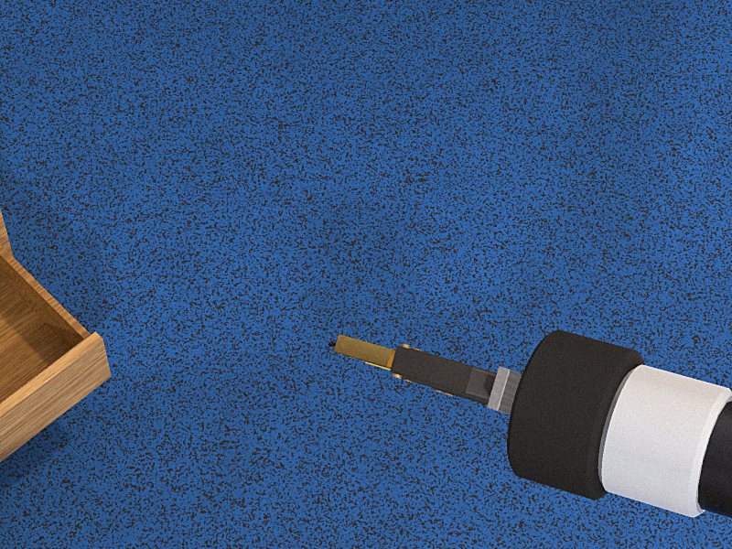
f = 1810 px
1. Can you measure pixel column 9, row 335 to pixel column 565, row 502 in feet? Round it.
roughly 2 ft
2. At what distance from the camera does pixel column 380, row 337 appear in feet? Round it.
roughly 7 ft
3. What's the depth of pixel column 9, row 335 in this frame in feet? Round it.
roughly 6 ft
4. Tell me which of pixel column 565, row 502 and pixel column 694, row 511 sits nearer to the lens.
pixel column 694, row 511
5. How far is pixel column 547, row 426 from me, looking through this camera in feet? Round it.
roughly 3 ft
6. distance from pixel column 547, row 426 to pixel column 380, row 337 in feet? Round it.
roughly 4 ft
